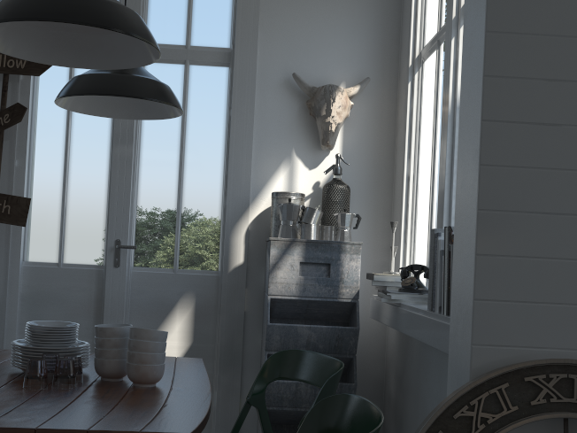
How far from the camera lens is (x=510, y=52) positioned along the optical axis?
104 inches

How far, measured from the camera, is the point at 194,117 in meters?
4.98

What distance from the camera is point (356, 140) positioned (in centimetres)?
497

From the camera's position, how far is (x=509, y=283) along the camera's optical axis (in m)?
2.60

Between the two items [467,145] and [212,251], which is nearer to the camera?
[467,145]

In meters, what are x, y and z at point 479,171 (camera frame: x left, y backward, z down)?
(-0.63, -2.62, -0.15)

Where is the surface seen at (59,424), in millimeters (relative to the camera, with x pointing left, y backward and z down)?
(628, -2124, 571)

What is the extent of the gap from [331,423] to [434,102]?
2196 mm

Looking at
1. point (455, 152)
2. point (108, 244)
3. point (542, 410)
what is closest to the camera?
point (542, 410)

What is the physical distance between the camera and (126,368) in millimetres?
2838

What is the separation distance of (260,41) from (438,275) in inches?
92.6

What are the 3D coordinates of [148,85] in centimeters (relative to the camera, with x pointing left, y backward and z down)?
(68, -380, -63)

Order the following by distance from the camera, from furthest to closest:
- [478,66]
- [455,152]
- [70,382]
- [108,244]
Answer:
1. [70,382]
2. [108,244]
3. [455,152]
4. [478,66]

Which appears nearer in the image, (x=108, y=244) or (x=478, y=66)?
(x=478, y=66)

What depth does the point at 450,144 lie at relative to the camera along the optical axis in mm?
3688

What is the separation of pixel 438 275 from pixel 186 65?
8.13ft

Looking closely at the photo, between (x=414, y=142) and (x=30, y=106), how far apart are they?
2378mm

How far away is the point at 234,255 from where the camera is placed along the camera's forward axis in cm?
487

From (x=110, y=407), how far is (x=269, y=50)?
3.06 m

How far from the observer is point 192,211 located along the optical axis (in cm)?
495

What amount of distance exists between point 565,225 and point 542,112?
15.0 inches

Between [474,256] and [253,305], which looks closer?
[474,256]

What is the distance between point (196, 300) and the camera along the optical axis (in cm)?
491
